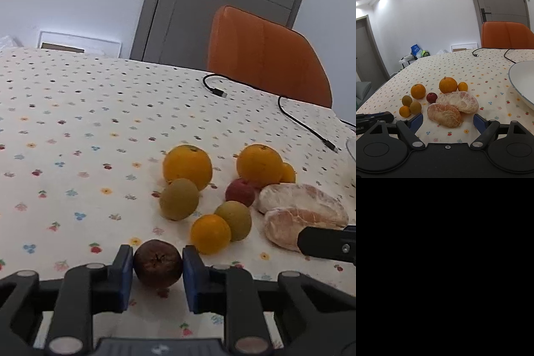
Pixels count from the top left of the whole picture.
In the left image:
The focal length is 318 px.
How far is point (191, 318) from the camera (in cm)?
15.6
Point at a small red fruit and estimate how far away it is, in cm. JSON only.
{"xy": [241, 192], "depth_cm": 24.6}
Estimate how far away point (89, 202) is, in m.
0.213
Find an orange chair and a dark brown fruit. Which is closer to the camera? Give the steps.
Orange chair: pixel (266, 57), depth: about 78.5 cm
Dark brown fruit: pixel (158, 268), depth: about 14.2 cm
Comparison: 14.2 < 78.5
Closer to the camera: dark brown fruit
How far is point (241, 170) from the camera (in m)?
0.279
